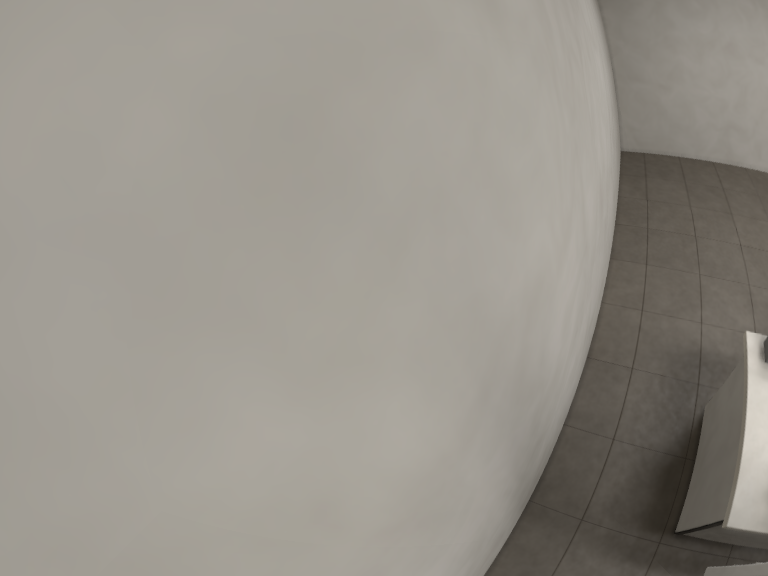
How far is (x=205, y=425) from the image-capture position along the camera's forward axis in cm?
17.2

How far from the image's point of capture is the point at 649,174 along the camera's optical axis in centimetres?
330.9

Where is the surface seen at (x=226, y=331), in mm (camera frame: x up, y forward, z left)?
(-25, 177, 92)

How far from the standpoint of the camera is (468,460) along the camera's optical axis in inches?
20.84

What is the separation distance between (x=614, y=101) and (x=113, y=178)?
4627 mm

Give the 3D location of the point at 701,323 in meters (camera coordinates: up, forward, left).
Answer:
(-0.300, 1.855, -2.682)

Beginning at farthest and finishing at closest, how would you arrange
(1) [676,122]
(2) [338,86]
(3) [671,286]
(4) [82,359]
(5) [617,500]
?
(1) [676,122] > (3) [671,286] > (5) [617,500] > (2) [338,86] > (4) [82,359]

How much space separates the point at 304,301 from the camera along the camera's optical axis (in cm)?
21.7

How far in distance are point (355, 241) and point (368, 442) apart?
0.193 meters

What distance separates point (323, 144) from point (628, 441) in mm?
2524

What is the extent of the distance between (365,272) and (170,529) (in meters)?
0.247

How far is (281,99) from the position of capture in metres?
0.174

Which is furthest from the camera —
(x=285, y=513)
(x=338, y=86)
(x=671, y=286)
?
(x=671, y=286)

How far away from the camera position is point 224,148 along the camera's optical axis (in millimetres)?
156

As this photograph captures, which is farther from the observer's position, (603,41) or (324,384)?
(603,41)

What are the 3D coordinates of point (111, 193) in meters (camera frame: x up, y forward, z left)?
(0.045, 0.115, 0.130)

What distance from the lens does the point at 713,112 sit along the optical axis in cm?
242.0

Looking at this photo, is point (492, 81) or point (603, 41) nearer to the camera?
point (492, 81)

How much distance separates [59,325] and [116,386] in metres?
0.045

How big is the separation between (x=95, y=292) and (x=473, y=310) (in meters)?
0.392

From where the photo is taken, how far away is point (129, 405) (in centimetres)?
13.4

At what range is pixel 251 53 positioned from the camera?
15.0cm

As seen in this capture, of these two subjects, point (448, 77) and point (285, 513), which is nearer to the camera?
point (285, 513)
